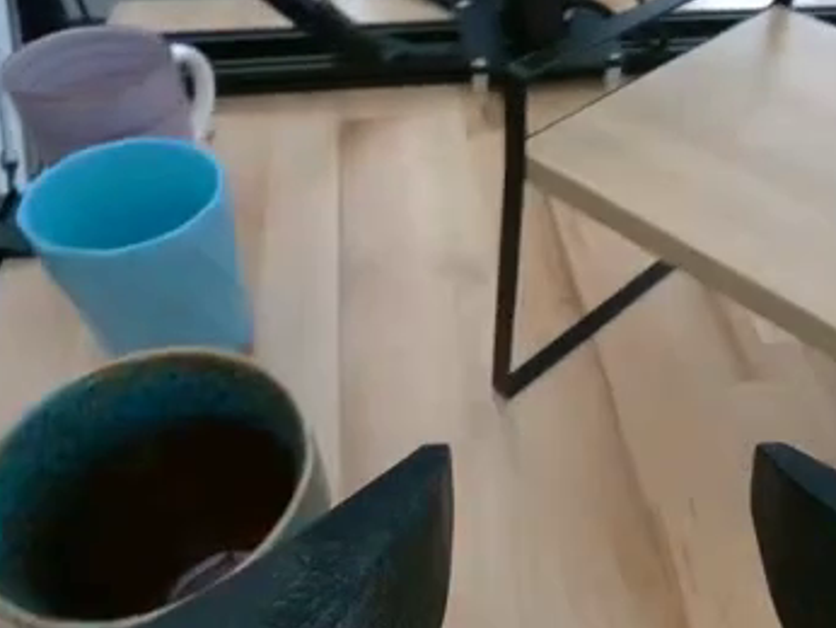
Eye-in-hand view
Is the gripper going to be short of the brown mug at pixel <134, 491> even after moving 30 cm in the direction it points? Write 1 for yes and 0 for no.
0
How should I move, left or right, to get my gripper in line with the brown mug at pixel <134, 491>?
It's left for the brown mug at pixel <134, 491>.
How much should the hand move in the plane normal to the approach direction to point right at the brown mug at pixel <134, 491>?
Move 15.9 cm to the left and 9.7 cm down.
